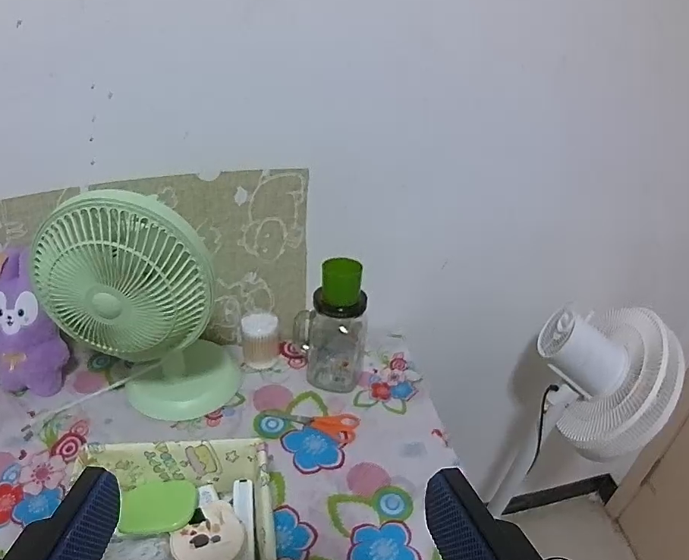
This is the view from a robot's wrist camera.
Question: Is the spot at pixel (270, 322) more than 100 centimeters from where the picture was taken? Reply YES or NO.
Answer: NO.

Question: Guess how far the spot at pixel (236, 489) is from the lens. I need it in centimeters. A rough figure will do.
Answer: 43 centimeters.

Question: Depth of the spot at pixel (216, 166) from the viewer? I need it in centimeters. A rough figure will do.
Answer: 62 centimeters.

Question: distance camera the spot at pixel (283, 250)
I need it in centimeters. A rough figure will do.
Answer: 70 centimeters.

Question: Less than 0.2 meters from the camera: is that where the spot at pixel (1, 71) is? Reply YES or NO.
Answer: NO.

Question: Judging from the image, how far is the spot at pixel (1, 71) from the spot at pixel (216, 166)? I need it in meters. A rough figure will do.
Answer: 0.35 meters.

